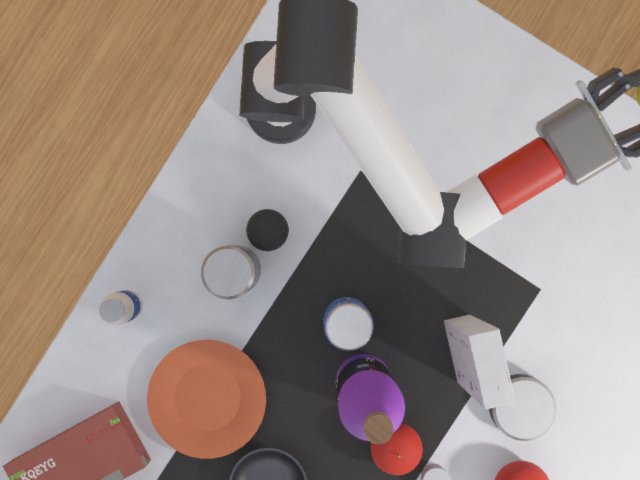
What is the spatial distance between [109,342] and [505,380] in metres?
0.54

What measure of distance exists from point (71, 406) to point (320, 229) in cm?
41.6

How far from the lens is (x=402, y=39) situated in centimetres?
117.8

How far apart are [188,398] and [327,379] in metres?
0.19

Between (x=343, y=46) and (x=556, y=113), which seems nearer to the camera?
(x=343, y=46)

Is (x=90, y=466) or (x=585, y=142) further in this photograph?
(x=90, y=466)

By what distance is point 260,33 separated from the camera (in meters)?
1.18

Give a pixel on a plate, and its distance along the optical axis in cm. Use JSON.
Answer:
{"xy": [206, 399], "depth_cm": 117.2}

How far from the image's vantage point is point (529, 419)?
114.1cm

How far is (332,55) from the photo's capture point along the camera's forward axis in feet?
2.50

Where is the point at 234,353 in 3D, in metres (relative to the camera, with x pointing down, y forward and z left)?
(0.153, 1.163, 0.115)

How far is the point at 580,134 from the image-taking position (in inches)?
35.11

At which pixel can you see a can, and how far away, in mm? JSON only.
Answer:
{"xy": [527, 410], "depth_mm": 1141}

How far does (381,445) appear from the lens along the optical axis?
1121mm

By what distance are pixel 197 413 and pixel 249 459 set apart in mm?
94

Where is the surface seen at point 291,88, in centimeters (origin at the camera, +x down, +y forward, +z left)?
(-13.8, 78.8, 2.6)

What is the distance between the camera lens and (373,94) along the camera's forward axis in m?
0.82

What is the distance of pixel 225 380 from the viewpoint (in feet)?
3.85

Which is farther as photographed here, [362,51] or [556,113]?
[362,51]
